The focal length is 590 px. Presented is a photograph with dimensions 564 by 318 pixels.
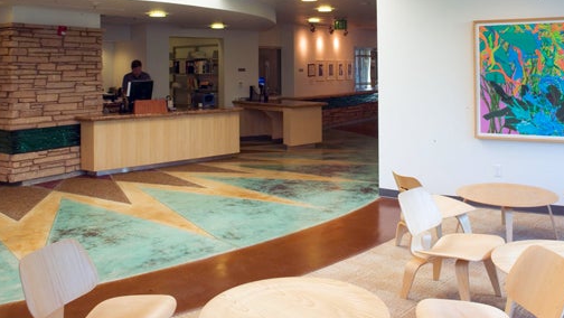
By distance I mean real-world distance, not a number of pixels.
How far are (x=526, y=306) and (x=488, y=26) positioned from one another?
4574 millimetres

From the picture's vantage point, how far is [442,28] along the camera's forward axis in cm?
685

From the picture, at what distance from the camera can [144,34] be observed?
12465mm

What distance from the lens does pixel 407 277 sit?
4.03 m

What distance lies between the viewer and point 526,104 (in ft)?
21.0

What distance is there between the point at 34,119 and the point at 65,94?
2.09ft

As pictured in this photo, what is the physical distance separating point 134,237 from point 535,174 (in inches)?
171

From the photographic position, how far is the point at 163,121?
32.5 ft

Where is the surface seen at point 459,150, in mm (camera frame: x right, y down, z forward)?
(2086, -99, 6894)

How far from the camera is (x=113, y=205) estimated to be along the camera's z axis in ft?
23.8

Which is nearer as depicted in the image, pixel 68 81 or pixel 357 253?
pixel 357 253

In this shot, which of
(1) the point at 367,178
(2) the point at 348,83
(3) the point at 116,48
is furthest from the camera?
(2) the point at 348,83

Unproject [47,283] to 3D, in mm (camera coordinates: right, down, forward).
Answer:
(-1070, 570, 2745)

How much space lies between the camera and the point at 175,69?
15.4 metres

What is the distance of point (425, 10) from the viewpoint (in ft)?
22.7

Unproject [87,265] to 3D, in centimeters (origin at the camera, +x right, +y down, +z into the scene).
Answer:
(-98, 54, 304)

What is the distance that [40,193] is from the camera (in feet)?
26.5

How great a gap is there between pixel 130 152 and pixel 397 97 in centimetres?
450

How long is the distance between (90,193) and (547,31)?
597cm

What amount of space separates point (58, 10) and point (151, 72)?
3.68 m

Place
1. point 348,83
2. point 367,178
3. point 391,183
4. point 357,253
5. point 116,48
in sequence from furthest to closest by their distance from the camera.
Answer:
point 348,83, point 116,48, point 367,178, point 391,183, point 357,253

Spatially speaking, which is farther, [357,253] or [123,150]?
[123,150]

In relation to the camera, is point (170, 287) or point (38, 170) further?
point (38, 170)
